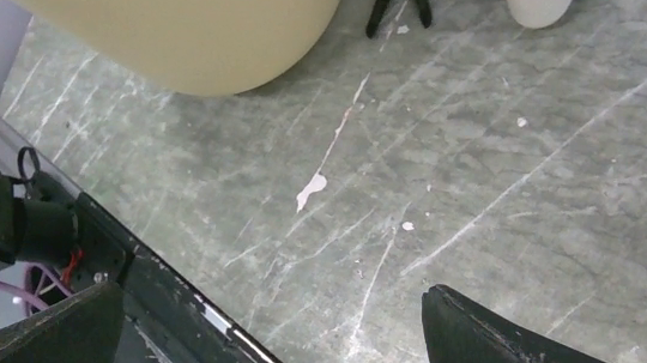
How much lateral travel brings the tool tip in line with the container at (x=206, y=14)?
1: right 47 millimeters 2: left 47 millimeters
2: left 47 millimeters
From the tips of the fingers, how far forward along the approach axis is the container at (x=206, y=14)?
1: 221 millimeters 2: 444 millimeters 3: 895 millimeters 4: 110 millimeters
1: 221 millimeters
